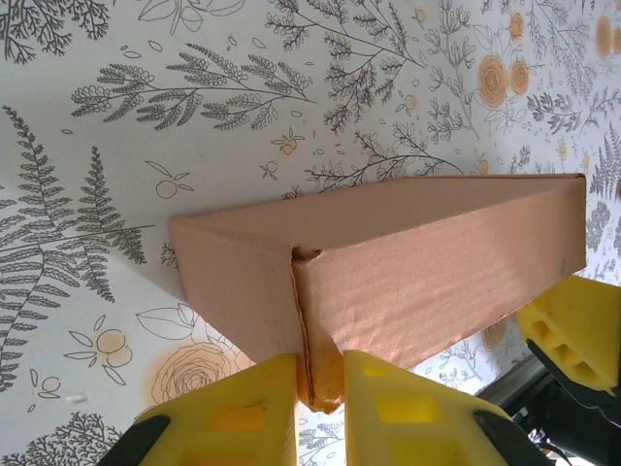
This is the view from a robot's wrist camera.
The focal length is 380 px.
Taking depth into account, the box at [437, 262] and the spot at pixel [470, 232] are 1.7 cm apart.
The camera depth at the box at [437, 262] is 11.1 cm.
The camera is separated from the spot at pixel [323, 322] by 9.0 cm.
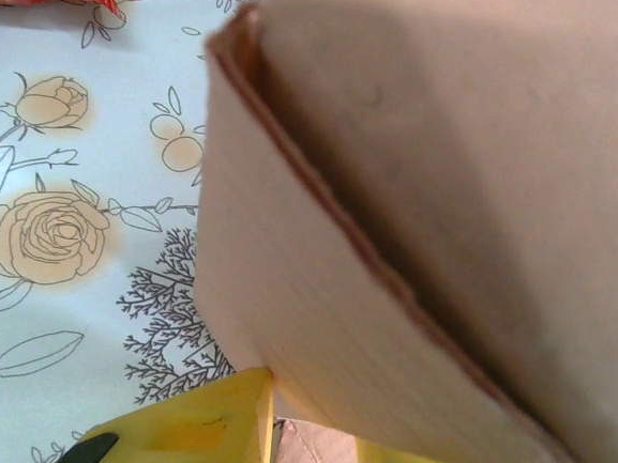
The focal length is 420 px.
Taking depth into account, the spot at pixel [114, 433] and the spot at pixel [107, 70] are 10.9 cm apart.
The camera depth at the spot at pixel [108, 379] is 10.6 cm.
The camera is separated from the spot at pixel [175, 70] by 13.5 cm.
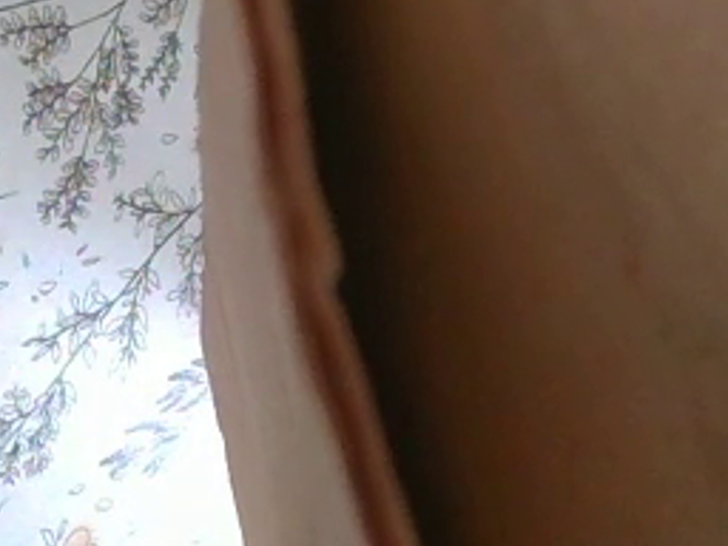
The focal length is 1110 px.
Taking depth into account, the spot at pixel [55, 473] and the spot at pixel [120, 12] are 11.2 cm apart.
The camera depth at the spot at pixel [166, 521] is 31.0 cm.
The camera is separated from the spot at pixel [38, 163] by 24.5 cm.
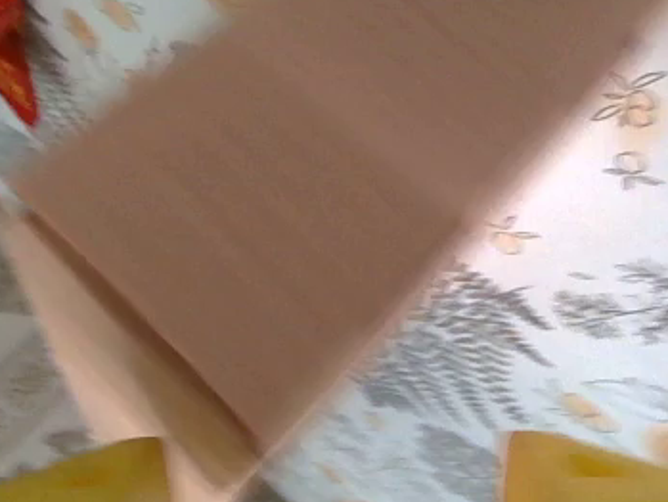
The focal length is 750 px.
Taking depth into account, the spot at pixel [119, 453] and the box at [343, 129] are 4.7 cm apart.
The camera depth at the box at [343, 129] is 9.6 cm.
The camera is separated from the spot at pixel [288, 148] by 9.4 cm.
